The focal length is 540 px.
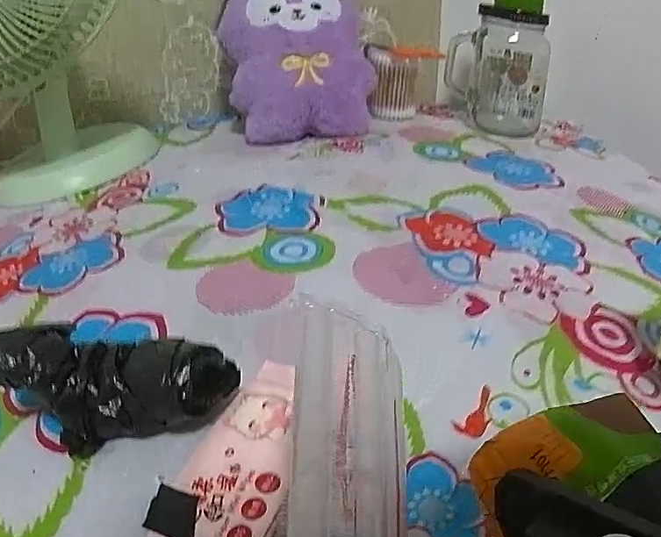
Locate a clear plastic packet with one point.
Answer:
(348, 512)

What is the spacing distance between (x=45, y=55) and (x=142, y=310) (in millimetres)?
246

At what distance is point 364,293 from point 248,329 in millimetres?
63

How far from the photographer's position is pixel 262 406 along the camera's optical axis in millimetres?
200

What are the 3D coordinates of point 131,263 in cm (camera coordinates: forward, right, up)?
(31.8, -12.1, 0.8)

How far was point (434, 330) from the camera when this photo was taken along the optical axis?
0.832ft

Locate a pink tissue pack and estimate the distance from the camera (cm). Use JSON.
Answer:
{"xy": [232, 476], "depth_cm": 17.2}

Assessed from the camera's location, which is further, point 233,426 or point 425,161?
point 425,161

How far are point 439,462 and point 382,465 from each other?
0.09 metres

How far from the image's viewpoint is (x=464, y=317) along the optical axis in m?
0.26

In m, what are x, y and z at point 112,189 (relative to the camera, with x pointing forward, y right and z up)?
(0.432, -0.181, 0.075)

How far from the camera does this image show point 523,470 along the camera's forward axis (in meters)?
0.11

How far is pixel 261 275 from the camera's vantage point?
298 millimetres

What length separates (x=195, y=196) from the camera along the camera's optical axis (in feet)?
1.32

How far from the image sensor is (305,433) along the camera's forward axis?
10.3 centimetres

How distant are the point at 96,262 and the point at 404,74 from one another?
0.38 m

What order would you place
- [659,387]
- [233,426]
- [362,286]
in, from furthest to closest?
1. [362,286]
2. [659,387]
3. [233,426]

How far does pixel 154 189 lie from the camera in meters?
0.42

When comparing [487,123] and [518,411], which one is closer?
[518,411]
